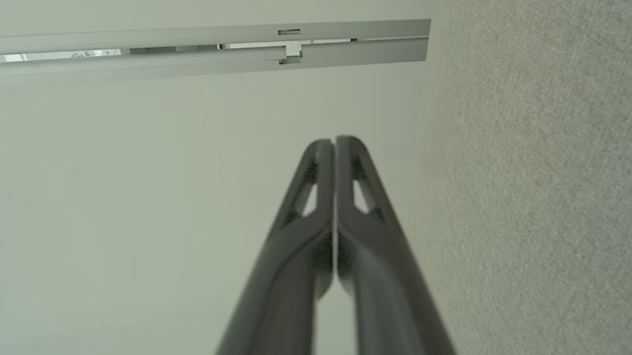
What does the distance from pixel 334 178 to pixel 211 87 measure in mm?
744

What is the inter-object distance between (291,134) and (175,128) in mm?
203

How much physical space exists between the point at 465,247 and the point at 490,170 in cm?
7.3

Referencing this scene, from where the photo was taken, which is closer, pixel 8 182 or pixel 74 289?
pixel 8 182

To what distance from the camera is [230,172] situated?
910 mm

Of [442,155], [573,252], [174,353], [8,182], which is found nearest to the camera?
[573,252]

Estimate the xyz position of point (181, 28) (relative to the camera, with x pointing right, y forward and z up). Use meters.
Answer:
(-0.210, 0.731, 0.231)

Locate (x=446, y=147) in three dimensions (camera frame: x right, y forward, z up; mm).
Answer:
(101, 377, 24)

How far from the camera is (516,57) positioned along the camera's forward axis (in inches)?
9.95

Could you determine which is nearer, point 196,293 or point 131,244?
point 131,244

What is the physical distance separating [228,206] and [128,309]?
15.09 inches

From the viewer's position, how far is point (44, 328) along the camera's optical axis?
3.758 ft

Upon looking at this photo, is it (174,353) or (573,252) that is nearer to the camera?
(573,252)

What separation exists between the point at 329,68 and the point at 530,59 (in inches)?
22.51

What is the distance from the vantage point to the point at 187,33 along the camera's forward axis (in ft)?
2.419

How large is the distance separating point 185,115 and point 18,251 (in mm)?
483

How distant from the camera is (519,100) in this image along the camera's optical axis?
25.4cm

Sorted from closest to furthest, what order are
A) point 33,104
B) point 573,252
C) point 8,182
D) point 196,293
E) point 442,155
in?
point 573,252
point 442,155
point 33,104
point 8,182
point 196,293

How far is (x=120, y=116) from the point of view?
32.48 inches

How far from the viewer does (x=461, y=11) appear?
13.00 inches

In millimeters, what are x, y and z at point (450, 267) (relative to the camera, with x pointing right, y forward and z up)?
(102, 381, -68)

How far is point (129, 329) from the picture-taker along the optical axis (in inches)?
46.06

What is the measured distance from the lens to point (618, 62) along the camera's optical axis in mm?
177
